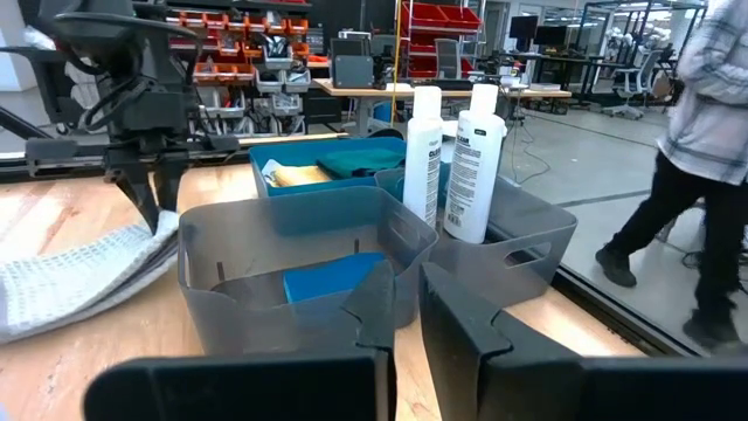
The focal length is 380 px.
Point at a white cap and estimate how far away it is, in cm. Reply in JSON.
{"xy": [427, 101], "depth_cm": 36.5}
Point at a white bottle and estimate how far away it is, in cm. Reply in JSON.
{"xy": [482, 128], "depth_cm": 40.6}
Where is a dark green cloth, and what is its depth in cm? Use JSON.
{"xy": [348, 164], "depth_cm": 56.0}
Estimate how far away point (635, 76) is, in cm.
487.5
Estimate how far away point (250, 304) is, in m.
0.348
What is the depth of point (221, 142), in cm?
41.4
